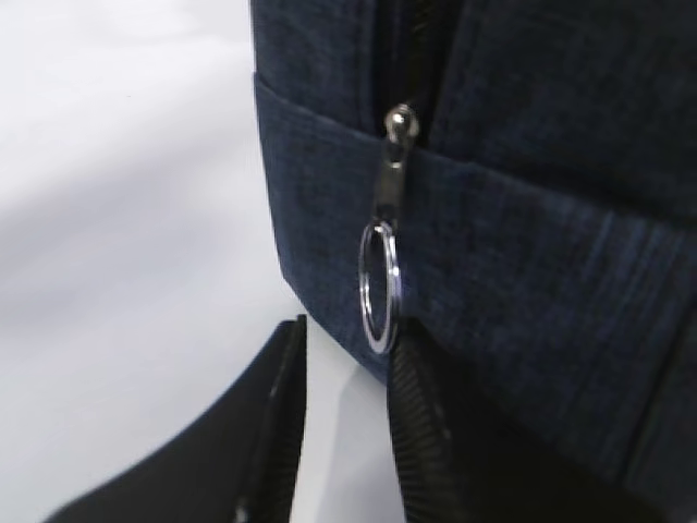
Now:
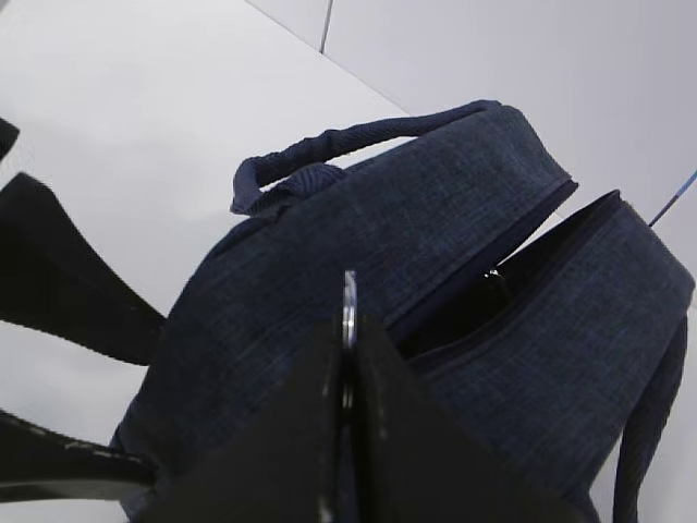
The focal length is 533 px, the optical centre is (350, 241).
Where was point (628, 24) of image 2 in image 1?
out of view
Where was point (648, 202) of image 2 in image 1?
out of view
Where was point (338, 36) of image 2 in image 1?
out of view
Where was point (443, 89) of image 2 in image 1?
out of view
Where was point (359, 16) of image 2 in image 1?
out of view
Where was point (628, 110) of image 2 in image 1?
out of view
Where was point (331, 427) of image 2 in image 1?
on the gripper
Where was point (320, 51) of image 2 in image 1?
out of view
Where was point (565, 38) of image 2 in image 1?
out of view
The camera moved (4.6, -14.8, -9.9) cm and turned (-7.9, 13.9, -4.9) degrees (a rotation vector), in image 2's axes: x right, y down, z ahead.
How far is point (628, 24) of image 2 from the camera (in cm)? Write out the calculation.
In image 1: out of view, so can't triangulate
Depth by eye ≈ 43.2 cm
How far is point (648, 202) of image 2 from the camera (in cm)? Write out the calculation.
In image 1: out of view, so can't triangulate
Depth by eye ≈ 49.7 cm
